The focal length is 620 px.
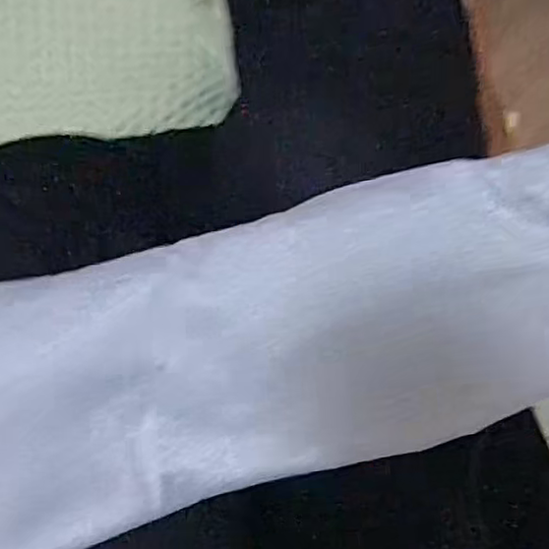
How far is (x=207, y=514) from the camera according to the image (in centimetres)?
38.4

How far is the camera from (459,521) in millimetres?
392

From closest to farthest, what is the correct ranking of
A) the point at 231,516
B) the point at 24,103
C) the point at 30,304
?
the point at 30,304, the point at 231,516, the point at 24,103

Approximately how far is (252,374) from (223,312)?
3.7 centimetres

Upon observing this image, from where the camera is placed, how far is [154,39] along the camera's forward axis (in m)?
0.514

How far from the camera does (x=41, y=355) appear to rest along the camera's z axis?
0.303 metres

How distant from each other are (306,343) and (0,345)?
157mm

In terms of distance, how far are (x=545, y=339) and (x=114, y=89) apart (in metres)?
0.359

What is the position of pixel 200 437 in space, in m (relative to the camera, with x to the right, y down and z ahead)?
(-0.041, 0.090, 0.331)

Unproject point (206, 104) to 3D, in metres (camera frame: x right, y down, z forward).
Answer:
(-0.053, -0.125, 0.504)

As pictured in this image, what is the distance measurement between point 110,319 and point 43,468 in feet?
0.282

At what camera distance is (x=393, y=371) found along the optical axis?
33.4 centimetres

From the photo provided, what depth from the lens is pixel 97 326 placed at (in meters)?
0.310

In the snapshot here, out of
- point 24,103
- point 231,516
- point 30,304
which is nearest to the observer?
point 30,304

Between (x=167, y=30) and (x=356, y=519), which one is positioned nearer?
(x=356, y=519)

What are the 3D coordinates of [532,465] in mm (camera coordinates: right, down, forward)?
(169, 127, 402)

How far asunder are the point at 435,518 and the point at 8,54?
1.516 feet

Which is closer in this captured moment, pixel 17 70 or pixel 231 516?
pixel 231 516

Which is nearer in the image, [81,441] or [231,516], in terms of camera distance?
[81,441]

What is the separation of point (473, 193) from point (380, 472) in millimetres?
190

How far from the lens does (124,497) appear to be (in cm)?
32.2

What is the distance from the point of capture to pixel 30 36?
1.668 feet

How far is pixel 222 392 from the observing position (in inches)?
13.08
